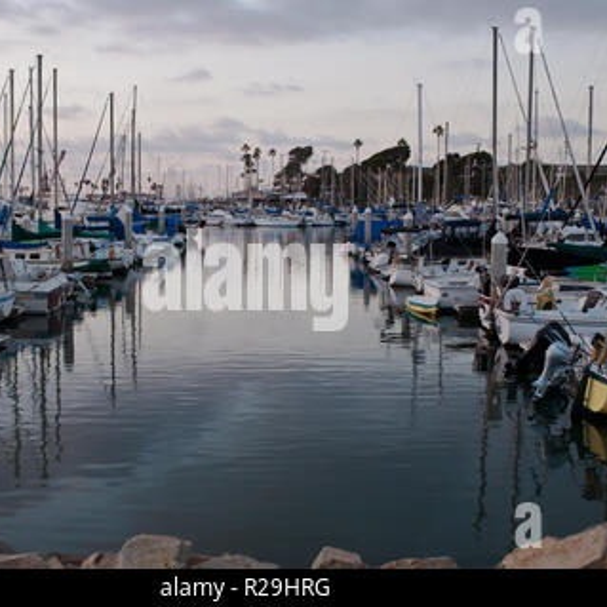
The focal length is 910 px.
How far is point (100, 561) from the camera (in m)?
9.477
